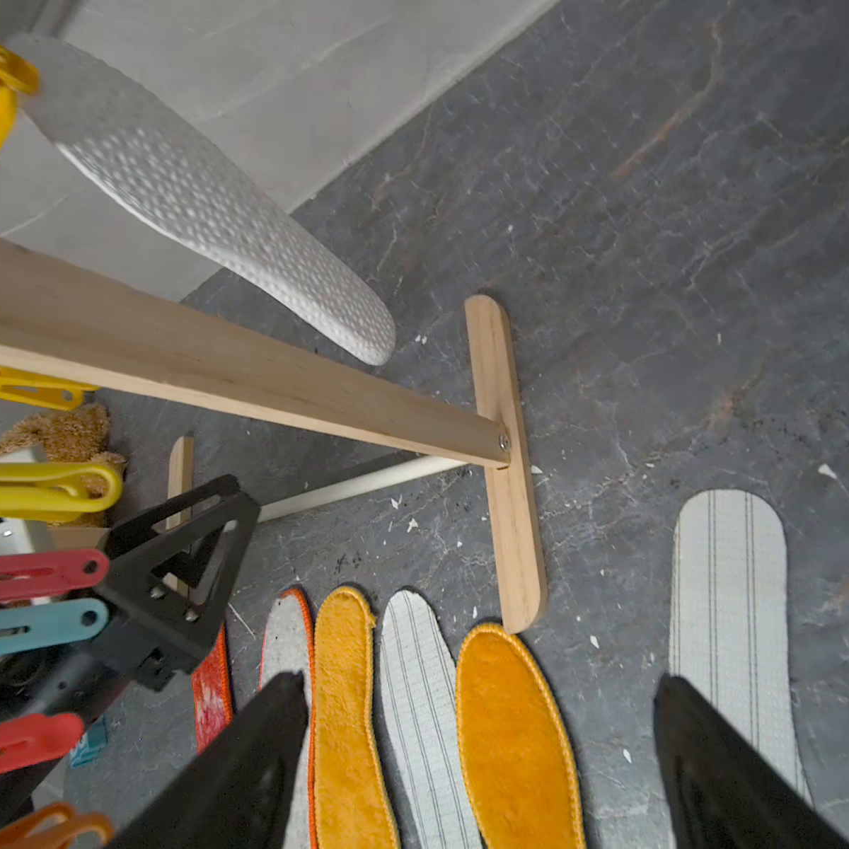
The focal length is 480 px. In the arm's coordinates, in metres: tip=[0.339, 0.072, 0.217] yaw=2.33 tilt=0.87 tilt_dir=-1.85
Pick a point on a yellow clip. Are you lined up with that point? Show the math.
Yellow clip: pixel (18, 490)
Going straight down, the gripper lands at: (677, 608)
Gap right in the picture ≈ -0.162 m
Gap up in the picture ≈ 0.044 m
Picture right, in the arm's axes = (cos(yaw), sin(yaw)) = (cos(2.33), sin(2.33)) = (-0.688, 0.725)
Picture up, in the arm's axes = (-sin(yaw), cos(yaw)) = (-0.725, -0.688)
Move = gap right × picture right + gap up × picture up = -0.162 × (-0.688, 0.725) + 0.044 × (-0.725, -0.688) = (0.080, -0.148) m
New position = tip + move = (0.339, 0.072) + (0.080, -0.148) = (0.419, -0.076) m
Length of the move = √(0.080² + (-0.148)²) = 0.168 m
Lined up (within 0.02 m)? 0.168 ≥ 0.02, so no
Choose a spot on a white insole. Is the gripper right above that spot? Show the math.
White insole: pixel (140, 151)
Going straight down, the gripper lands at: (677, 608)
Gap right in the picture ≈ -0.202 m
Gap up in the picture ≈ 0.210 m
Picture right, in the arm's axes = (cos(yaw), sin(yaw)) = (cos(2.33), sin(2.33)) = (-0.688, 0.725)
Picture up, in the arm's axes = (-sin(yaw), cos(yaw)) = (-0.725, -0.688)
Move = gap right × picture right + gap up × picture up = -0.202 × (-0.688, 0.725) + 0.210 × (-0.725, -0.688) = (-0.013, -0.291) m
New position = tip + move = (0.339, 0.072) + (-0.013, -0.291) = (0.326, -0.219) m
Length of the move = √((-0.013)² + (-0.291)²) = 0.291 m
Lined up (within 0.02 m)? 0.291 ≥ 0.02, so no
